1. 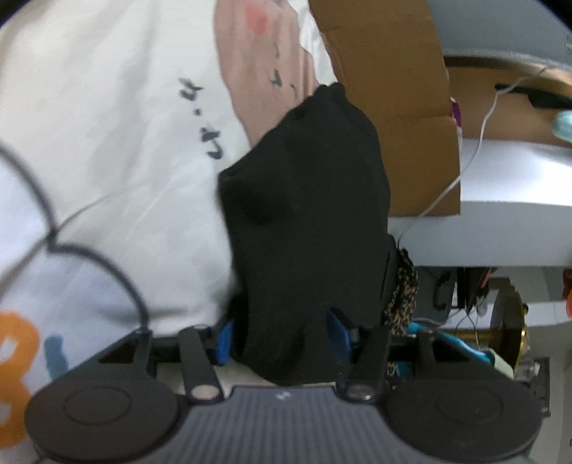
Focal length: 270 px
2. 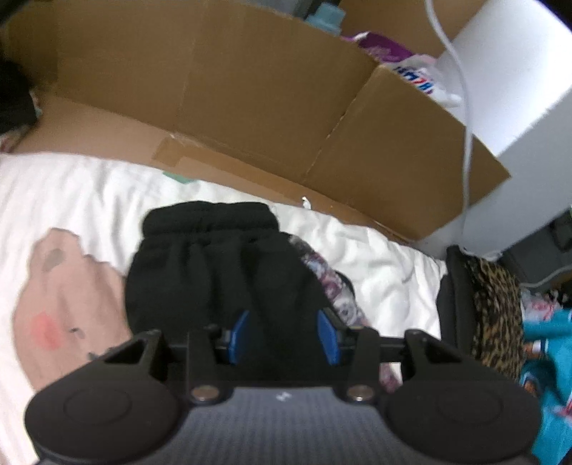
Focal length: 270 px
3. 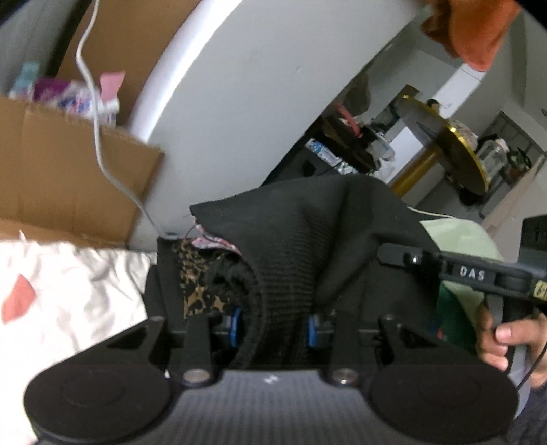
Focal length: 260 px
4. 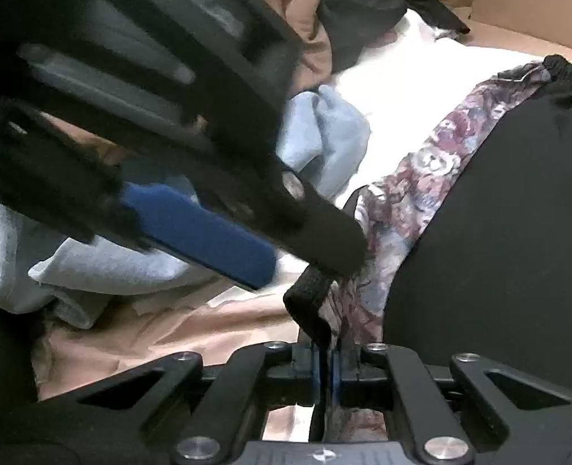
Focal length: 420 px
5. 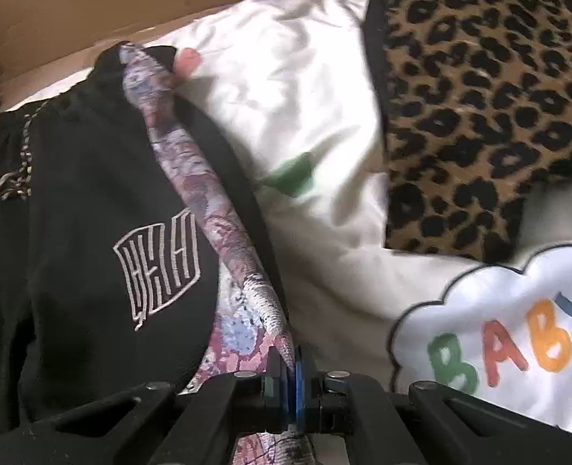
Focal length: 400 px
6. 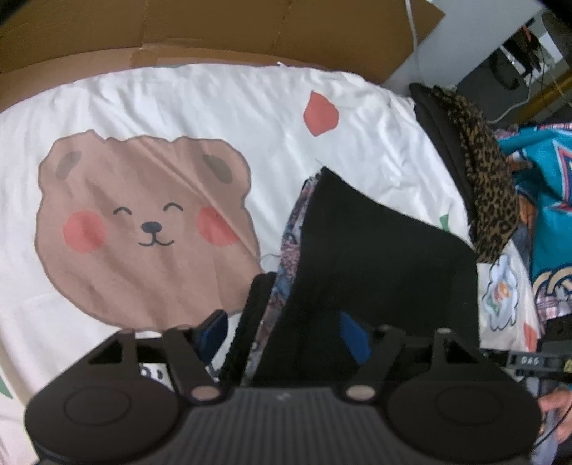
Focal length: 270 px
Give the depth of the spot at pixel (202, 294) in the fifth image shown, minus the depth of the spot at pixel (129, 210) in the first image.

20.0 cm

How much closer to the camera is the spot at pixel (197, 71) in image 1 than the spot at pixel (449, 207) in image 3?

172.7 cm

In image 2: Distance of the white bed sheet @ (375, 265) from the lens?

32.4 cm

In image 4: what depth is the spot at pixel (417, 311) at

24.9 cm

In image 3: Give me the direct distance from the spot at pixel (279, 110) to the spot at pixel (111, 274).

37.1 cm

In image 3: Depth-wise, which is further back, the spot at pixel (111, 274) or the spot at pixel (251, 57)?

the spot at pixel (111, 274)

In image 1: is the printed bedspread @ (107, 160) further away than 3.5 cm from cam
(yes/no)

yes

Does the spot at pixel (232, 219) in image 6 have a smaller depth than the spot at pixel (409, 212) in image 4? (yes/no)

yes

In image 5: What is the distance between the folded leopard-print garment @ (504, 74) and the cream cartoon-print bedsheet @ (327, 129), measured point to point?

14.9 cm

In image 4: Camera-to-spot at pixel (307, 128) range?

34.6 cm

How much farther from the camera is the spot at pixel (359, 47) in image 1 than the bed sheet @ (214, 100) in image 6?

11.1 cm

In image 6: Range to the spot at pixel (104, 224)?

17.3 cm

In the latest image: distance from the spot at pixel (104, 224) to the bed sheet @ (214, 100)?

17.6 cm

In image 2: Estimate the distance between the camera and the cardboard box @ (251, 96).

27.6 cm

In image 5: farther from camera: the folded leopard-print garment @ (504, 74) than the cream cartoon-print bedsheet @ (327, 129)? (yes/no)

no

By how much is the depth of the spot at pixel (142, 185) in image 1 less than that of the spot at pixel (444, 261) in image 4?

18.1 cm

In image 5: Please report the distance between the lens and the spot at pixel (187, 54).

44.2 cm

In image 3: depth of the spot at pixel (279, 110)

35.6 cm

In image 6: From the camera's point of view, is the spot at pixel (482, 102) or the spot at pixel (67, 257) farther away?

the spot at pixel (482, 102)

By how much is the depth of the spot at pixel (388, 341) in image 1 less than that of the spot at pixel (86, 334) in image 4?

20.2 cm

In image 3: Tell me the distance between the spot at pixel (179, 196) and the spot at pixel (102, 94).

23.4 cm

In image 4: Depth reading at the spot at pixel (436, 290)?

25.4 cm

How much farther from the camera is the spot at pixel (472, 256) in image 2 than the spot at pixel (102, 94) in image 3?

8.5 cm

